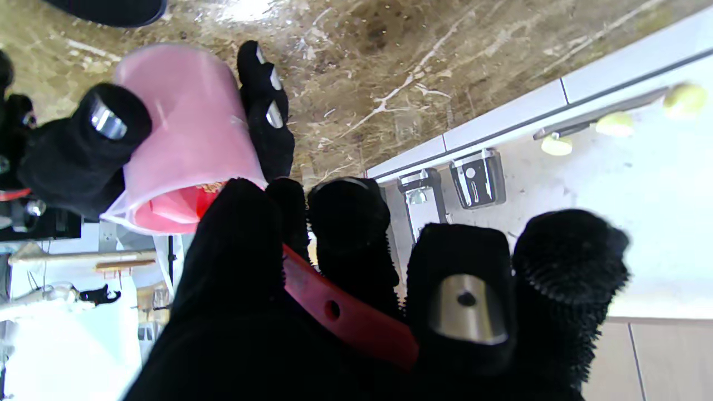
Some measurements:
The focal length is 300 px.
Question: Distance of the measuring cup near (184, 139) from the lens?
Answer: 5 inches.

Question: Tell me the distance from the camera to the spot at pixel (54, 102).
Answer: 13 inches.

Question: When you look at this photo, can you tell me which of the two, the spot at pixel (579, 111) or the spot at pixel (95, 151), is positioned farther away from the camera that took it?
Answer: The spot at pixel (579, 111).

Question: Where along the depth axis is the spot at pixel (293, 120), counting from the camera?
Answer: 17 inches.

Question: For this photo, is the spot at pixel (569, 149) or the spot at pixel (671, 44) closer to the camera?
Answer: The spot at pixel (671, 44).

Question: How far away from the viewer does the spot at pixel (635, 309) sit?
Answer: 17 inches.

